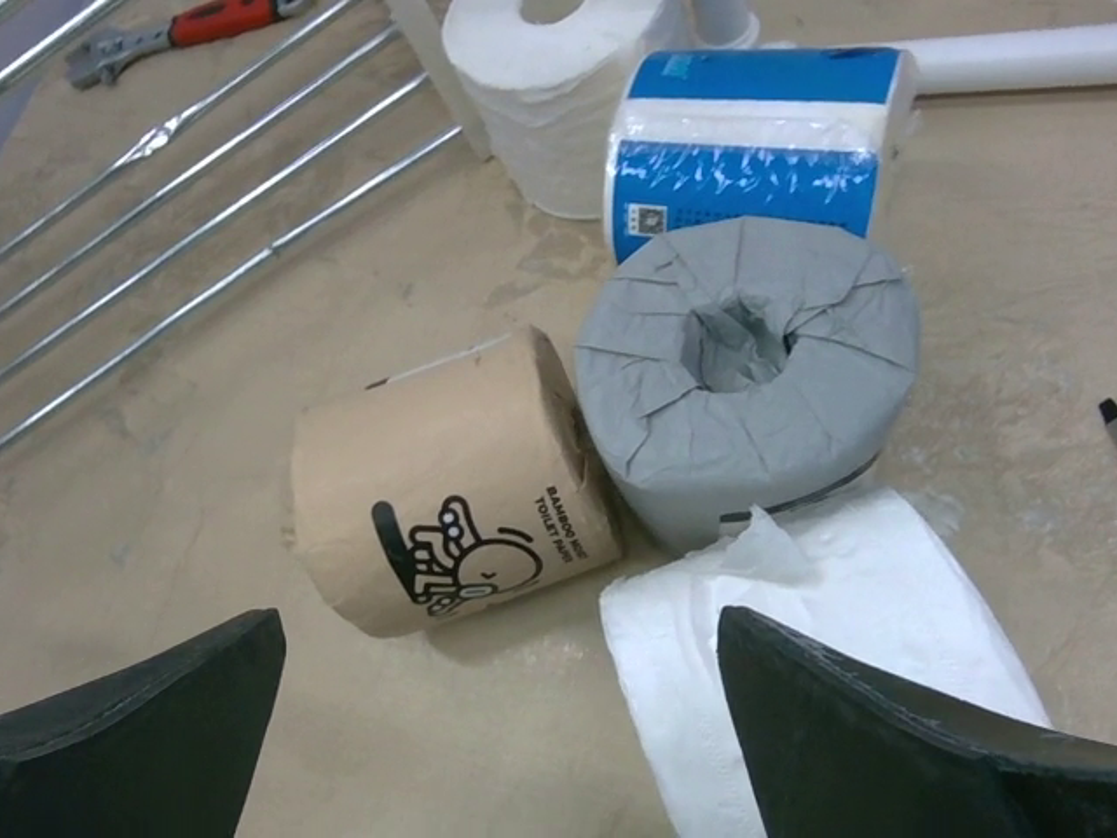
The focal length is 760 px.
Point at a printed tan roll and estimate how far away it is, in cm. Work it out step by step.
Position in the image: (452, 493)
Edge pixels: (400, 375), (485, 607)
Apparent size = sqrt((485 - 400)^2 + (607 - 375)^2) = 247 px
Real size ≈ 10.1 cm
Distance = focal length * real size / apparent size = 760 * 10.1 / 247 = 31.1 cm
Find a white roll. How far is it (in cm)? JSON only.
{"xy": [545, 53], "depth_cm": 34.1}
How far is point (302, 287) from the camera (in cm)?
48.2
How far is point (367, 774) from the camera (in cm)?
35.2
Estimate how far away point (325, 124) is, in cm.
53.3
